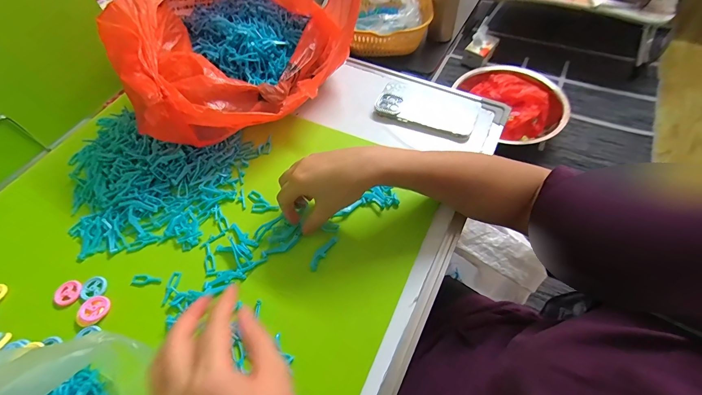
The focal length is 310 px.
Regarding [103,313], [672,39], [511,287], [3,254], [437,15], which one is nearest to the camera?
[103,313]

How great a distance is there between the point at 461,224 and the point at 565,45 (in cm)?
125.3

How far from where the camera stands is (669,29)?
1034 millimetres

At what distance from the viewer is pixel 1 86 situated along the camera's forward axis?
21.84 inches

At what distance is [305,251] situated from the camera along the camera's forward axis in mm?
397

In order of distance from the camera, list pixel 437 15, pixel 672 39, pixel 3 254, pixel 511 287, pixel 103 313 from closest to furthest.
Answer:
1. pixel 103 313
2. pixel 3 254
3. pixel 511 287
4. pixel 437 15
5. pixel 672 39

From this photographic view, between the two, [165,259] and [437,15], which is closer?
[165,259]

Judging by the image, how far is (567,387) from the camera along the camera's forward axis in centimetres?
22.4

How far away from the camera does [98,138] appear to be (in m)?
0.484

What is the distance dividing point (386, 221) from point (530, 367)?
21.6 cm

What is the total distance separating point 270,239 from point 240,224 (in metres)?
0.050

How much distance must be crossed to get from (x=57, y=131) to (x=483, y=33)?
1.328 metres

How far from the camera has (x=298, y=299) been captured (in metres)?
0.367

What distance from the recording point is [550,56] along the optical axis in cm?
130.2

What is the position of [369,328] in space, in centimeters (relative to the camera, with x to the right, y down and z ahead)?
(2.1, 15.2, 35.9)

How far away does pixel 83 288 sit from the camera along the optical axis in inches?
14.91

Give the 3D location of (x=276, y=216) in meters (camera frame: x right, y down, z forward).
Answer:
(-0.100, 0.026, 0.416)

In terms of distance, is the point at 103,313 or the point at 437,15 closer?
the point at 103,313

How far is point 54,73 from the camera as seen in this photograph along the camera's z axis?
23.73 inches

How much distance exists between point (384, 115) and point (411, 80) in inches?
4.10

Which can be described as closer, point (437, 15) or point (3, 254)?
point (3, 254)

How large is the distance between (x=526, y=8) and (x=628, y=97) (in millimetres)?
488

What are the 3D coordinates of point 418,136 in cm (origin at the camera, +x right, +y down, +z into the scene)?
(10.6, -9.6, 48.6)
